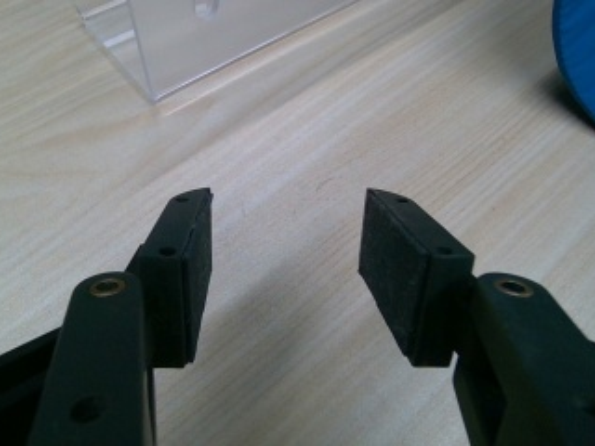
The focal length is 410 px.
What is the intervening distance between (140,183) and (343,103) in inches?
3.64

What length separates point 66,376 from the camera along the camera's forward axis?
0.05 meters

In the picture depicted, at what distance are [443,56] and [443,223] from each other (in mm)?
94

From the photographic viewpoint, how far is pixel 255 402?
0.12 m

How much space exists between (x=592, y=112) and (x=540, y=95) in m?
0.02

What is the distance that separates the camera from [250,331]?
0.414ft

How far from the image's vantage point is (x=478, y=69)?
0.20 meters

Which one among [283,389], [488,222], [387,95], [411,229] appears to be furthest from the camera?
[387,95]

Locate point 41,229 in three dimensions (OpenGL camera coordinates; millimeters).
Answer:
(-90, -2, -135)

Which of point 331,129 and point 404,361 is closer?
point 404,361

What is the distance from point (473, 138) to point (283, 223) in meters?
0.09

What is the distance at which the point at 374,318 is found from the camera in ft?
0.43

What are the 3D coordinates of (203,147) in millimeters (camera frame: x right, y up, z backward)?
(-38, 30, -159)

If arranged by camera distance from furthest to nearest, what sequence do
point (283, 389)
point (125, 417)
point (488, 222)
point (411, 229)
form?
point (488, 222), point (283, 389), point (411, 229), point (125, 417)

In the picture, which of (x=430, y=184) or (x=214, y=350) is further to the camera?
(x=430, y=184)

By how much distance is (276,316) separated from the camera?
0.13 m

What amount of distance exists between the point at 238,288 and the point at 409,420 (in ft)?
0.21

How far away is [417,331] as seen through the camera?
8.1 cm

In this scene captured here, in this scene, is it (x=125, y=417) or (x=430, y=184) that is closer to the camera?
(x=125, y=417)

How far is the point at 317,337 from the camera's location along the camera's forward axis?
0.419ft

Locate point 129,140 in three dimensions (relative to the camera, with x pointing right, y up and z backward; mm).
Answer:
(-68, 33, -157)

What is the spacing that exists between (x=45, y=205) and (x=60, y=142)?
30 mm

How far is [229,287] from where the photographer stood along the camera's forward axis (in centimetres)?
13.2
